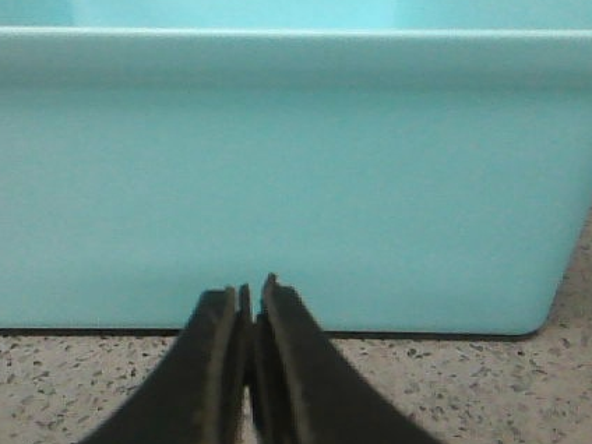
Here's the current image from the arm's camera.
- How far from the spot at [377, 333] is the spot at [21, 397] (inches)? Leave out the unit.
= 4.3
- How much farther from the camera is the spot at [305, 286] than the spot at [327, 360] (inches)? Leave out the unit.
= 4.6
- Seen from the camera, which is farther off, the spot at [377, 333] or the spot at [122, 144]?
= spot at [377, 333]
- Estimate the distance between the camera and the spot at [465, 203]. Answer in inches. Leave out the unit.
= 7.6
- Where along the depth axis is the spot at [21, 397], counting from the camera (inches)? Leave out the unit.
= 7.8
